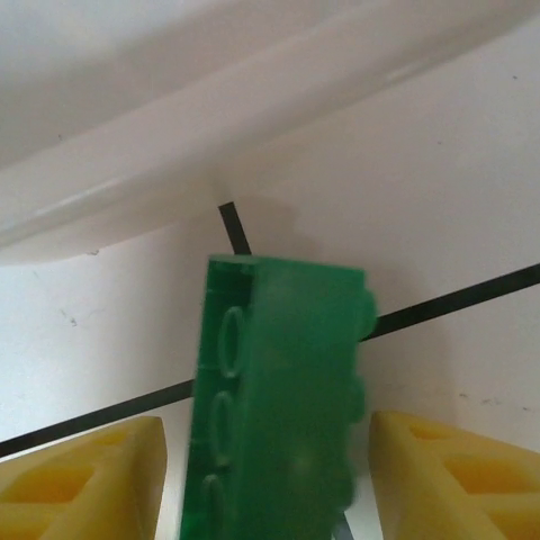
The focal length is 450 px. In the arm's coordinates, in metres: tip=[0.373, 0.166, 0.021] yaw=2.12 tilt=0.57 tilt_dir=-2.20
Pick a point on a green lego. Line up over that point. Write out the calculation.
Green lego: at (277, 387)
Going straight down, the gripper lands at: (266, 438)
Gap right in the picture ≈ 0.007 m
Gap up in the picture ≈ 0.016 m
Picture right, in the arm's axes = (cos(yaw), sin(yaw)) = (cos(2.12), sin(2.12)) = (-0.522, 0.853)
Picture up, in the arm's axes = (-sin(yaw), cos(yaw)) = (-0.853, -0.522)
Move = gap right × picture right + gap up × picture up = 0.007 × (-0.522, 0.853) + 0.016 × (-0.853, -0.522) = (-0.017, -0.002) m
Target = tip + move = (0.373, 0.166) + (-0.017, -0.002) = (0.356, 0.164) m
Distance to move = √((-0.017)² + (-0.002)²) = 0.017 m
Lined up already (within 0.02 m)? 0.017 < 0.02, so yes
